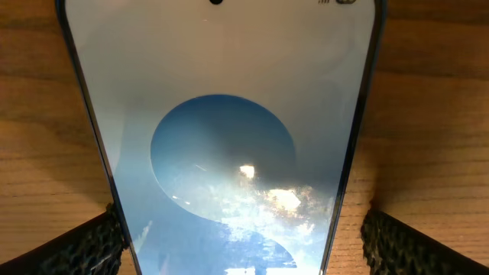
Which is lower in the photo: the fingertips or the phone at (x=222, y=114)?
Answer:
The fingertips are lower in the photo.
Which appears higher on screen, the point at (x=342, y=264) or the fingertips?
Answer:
The fingertips are higher in the image.
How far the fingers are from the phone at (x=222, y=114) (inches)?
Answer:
That's about 1.9 in.
